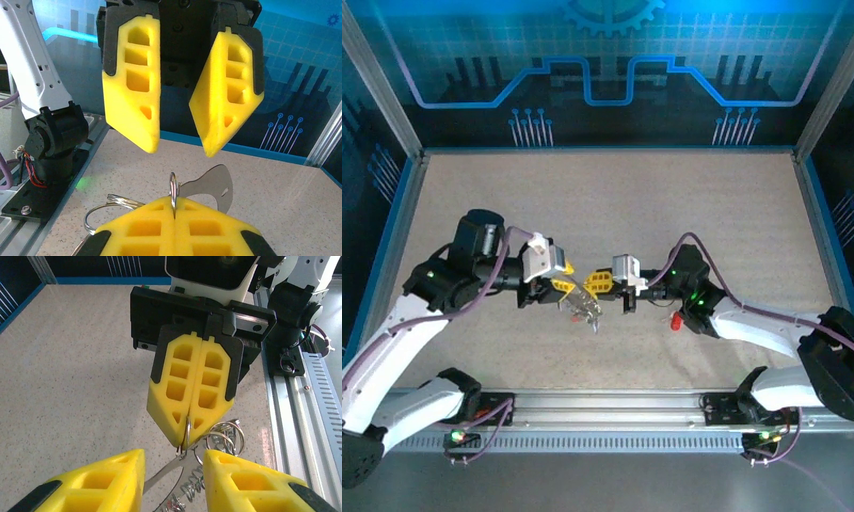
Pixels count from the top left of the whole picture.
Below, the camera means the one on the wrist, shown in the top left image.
farther item, point (240, 14) vs point (243, 213): point (243, 213)
point (301, 33)–point (256, 85) distance: 637 mm
distance from camera to point (301, 33): 591 mm
camera depth of point (30, 177): 349 mm
farther item, point (96, 156) vs point (256, 85): point (96, 156)
